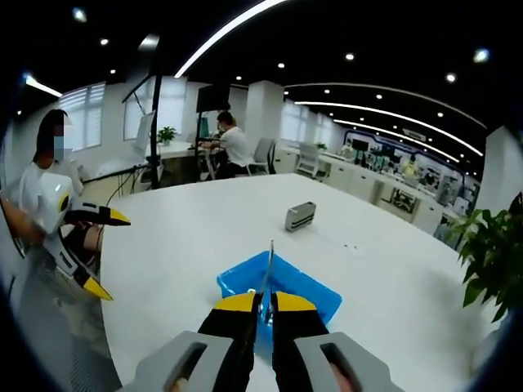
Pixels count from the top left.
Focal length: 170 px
Prompt: How far into the scene is pixel [173, 314], counting from the camera? Answer in a sentence.
Response: The camera is 21.1 centimeters from pixel [173, 314].

Prompt: Quick one: depth of pixel [322, 111]? Answer in a sentence.
Response: The depth is 554.0 centimeters.

Prompt: how far apart pixel [173, 314] and pixel [322, 111]
Tell me briefly.
Response: Looks like 698.9 centimeters.

Prompt: Which has the larger distance to the camera, pixel [370, 133] or pixel [369, 245]? Answer in a sentence.
Response: My answer is pixel [370, 133].

Prompt: Distance of pixel [149, 217] from the lens? Tell me briefly.
Response: Close to 45.3 centimeters.

Prompt: which one is more distant pixel [192, 202] or pixel [267, 332]
Answer in a sentence.
Response: Pixel [192, 202] is farther.

Prompt: Find the real distance, not the image one, between pixel [369, 245] and pixel [149, 217]. Tell me briefly.
Response: 69.9 centimeters

